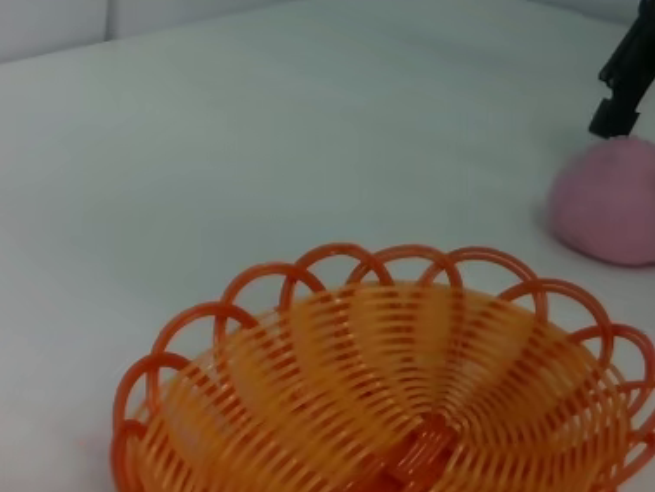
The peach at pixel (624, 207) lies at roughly 438 millimetres from the camera.
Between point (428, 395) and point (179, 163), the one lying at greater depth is point (179, 163).
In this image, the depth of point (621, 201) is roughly 438 millimetres.
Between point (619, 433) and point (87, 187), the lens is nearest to point (619, 433).
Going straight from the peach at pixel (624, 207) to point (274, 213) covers 145 millimetres.
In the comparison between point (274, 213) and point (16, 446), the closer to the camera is point (16, 446).
